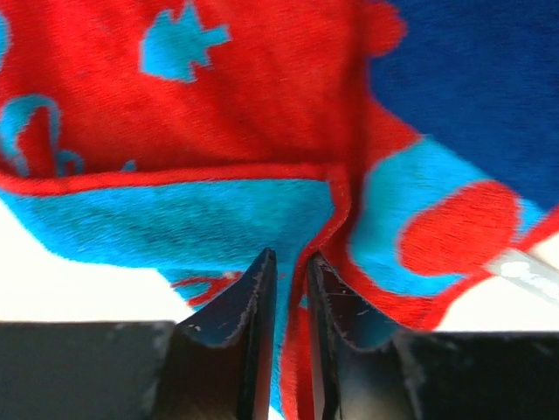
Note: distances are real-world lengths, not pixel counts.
Between pixel (487,316) and pixel (127,170), the distance is 6.4 in.
Relative to the camera, pixel (487,316) sits at a depth of 6.0 in.
The estimated depth of pixel (35,135) from the camera is 6.0 in.
Straight-line distance, pixel (248,317) to pixel (34,205): 4.1 in.
Weighing pixel (525,302) against pixel (459,199) for camera distance, the nearer is pixel (459,199).
The straight-line distance between pixel (525,302) and pixel (35,135) is 8.2 in.
